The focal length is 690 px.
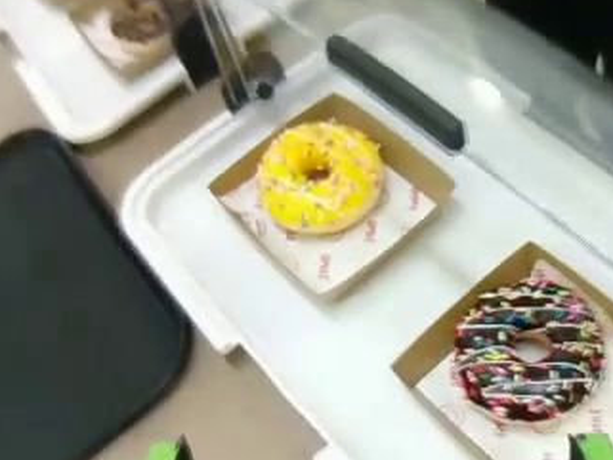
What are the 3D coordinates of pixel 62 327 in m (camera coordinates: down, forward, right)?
(0.076, 0.530, -0.198)

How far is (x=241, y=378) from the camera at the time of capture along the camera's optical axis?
0.474 meters

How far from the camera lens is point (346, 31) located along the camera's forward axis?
36.1 centimetres

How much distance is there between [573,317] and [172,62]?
0.450m

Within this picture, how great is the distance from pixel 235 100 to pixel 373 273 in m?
0.185

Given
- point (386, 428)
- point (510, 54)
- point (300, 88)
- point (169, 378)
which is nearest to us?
point (510, 54)

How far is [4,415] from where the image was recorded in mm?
501

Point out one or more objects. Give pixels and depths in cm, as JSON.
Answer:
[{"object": "black tray", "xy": [14, 323], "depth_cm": 54.4}, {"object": "yellow donut", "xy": [319, 174], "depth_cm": 52.5}]

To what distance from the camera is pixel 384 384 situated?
44.1 cm

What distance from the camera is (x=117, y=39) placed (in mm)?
700

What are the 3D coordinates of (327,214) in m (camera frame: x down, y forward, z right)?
(-0.011, 0.487, 0.015)

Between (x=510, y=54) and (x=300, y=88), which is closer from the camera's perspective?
(x=510, y=54)

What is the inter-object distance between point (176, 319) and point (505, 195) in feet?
0.852

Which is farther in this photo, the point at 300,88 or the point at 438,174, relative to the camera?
the point at 300,88

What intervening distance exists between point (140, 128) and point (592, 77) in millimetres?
420

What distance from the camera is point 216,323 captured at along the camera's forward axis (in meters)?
0.473

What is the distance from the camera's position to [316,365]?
0.460 m

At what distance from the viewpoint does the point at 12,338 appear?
53.7cm
